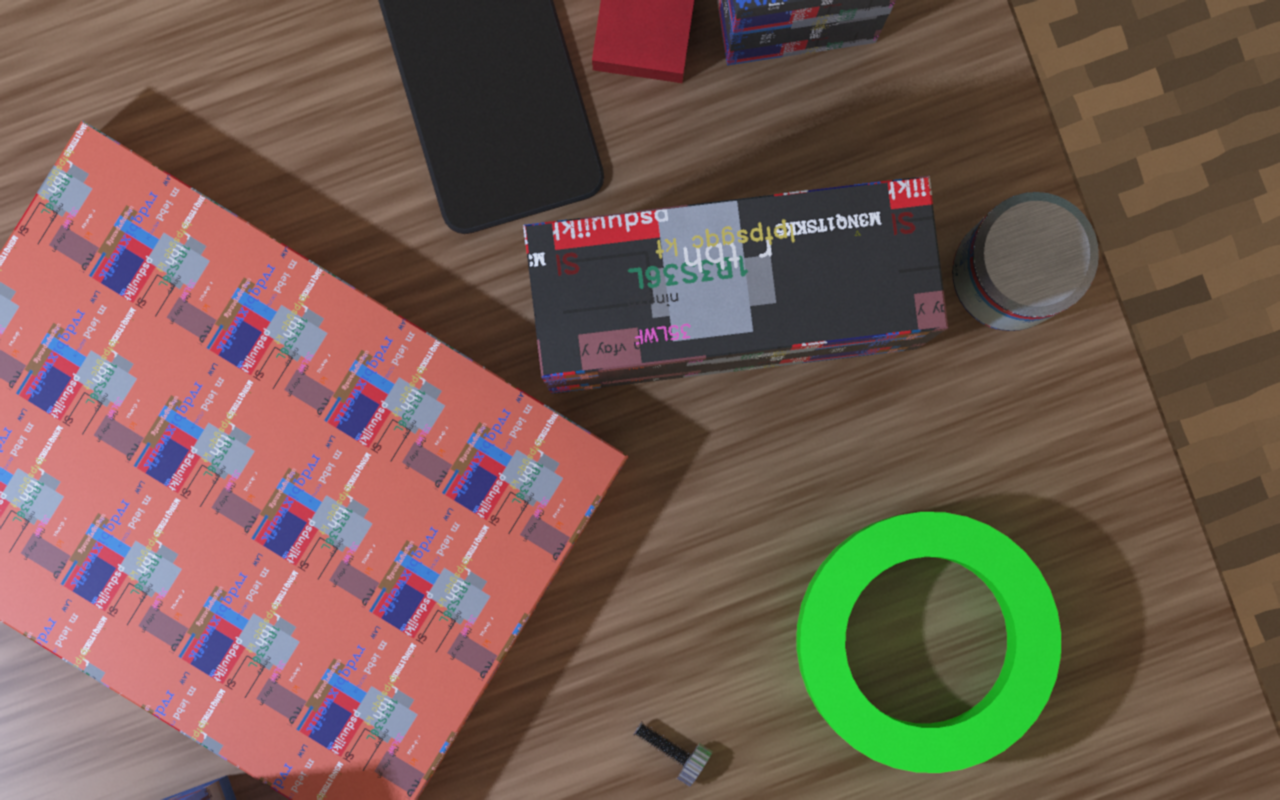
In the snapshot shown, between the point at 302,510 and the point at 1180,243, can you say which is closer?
the point at 302,510

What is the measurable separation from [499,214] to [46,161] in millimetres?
208

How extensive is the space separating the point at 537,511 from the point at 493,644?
0.062 m

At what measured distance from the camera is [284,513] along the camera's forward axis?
1896 millimetres

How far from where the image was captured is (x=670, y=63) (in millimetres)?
1917

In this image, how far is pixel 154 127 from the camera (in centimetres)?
195.8

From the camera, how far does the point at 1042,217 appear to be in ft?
5.978

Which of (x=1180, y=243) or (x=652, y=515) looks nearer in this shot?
(x=652, y=515)

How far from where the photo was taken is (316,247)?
1956 millimetres

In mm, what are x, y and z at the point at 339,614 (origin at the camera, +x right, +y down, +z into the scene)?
(-132, 95, 1894)

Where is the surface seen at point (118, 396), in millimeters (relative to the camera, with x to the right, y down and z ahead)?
(-230, -2, 1897)

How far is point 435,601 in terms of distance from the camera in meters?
1.895

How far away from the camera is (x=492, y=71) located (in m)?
1.950

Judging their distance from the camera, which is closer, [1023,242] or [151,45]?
[1023,242]

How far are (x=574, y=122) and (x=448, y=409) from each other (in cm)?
15.0

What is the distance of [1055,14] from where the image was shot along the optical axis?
288.9 centimetres

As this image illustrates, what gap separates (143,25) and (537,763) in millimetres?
381
